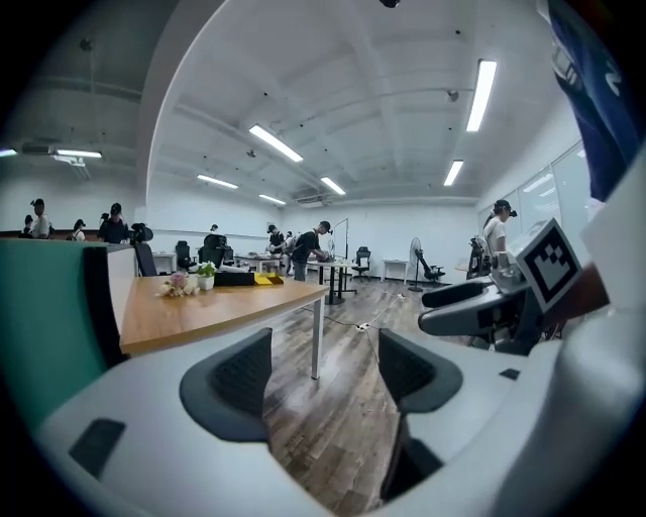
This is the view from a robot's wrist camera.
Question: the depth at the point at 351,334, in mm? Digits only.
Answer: 1685

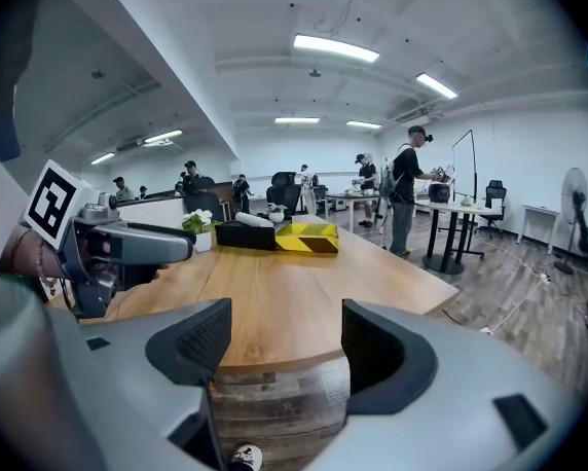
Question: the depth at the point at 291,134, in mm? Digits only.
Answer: 4635

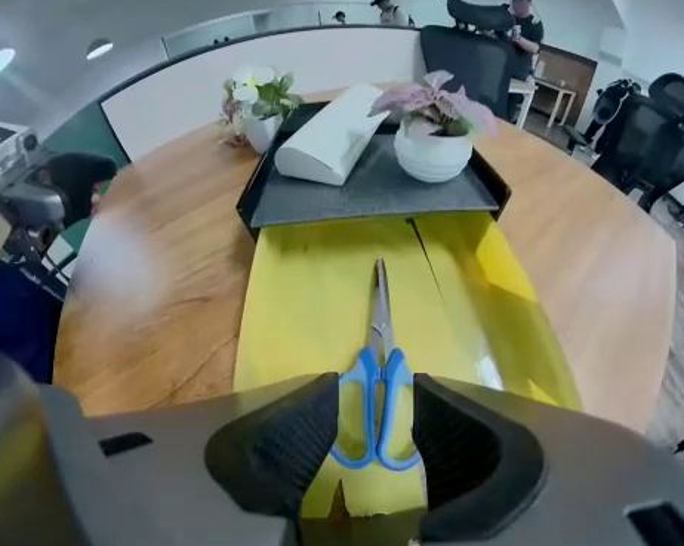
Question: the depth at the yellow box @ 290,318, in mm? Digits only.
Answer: 179

